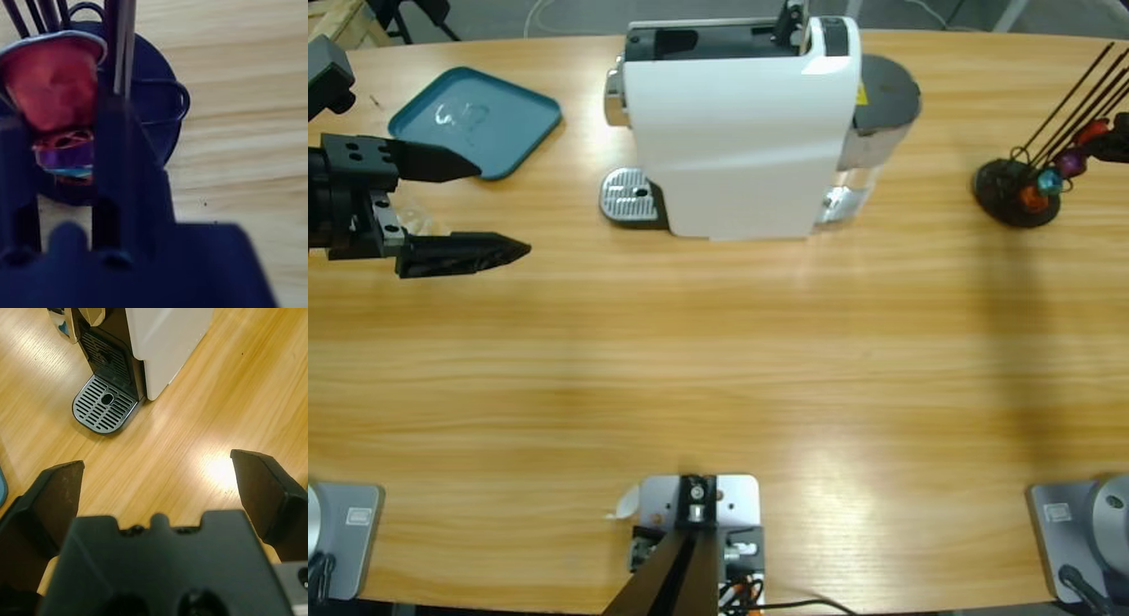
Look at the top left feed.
Prompt: Using depth, how far is point (271,110) from point (219,197)? (Unit: inches)
Response: 2.3 inches

Prompt: Estimate how far point (241,32) lies from point (54,182) in the physical scene. (Unit: inches)
Response: 5.7 inches

Prompt: I'd like the distance from the camera to point (176,51). (Unit: inches)
Response: 10.0 inches

Prompt: whats closer to the camera point (271,110) or point (54,182)
Response: point (54,182)

Prompt: Depth reading at point (266,155)? (Unit: inches)
Response: 9.9 inches

